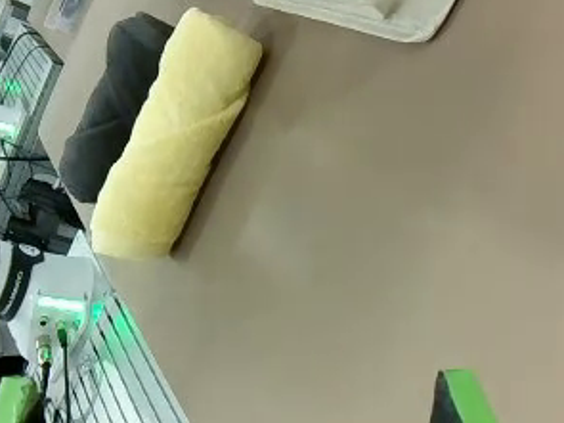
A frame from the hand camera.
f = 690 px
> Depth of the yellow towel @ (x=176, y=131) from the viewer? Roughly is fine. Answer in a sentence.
Along the camera's viewing axis, the yellow towel @ (x=176, y=131) is 56 cm out.
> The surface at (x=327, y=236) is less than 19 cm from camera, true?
no
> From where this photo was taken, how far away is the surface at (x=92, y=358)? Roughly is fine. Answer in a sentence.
Along the camera's viewing axis, the surface at (x=92, y=358) is 104 cm out.
